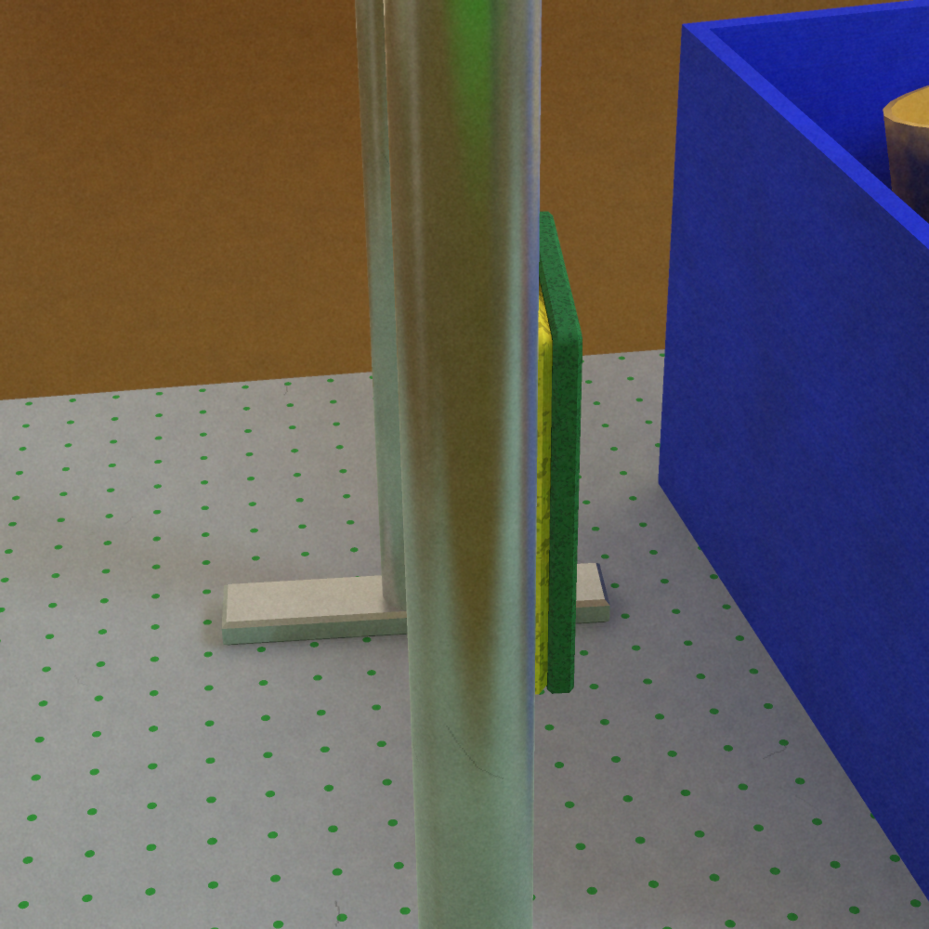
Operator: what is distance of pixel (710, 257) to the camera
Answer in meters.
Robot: That's 0.741 meters.
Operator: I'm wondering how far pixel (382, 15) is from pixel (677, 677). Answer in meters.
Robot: Roughly 0.287 meters.
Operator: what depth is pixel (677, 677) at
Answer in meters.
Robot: I'd say 0.731 meters.
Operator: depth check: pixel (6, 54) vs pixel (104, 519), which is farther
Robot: I'd go with pixel (6, 54).
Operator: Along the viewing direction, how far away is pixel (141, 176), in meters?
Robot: Somewhere near 3.144 meters.
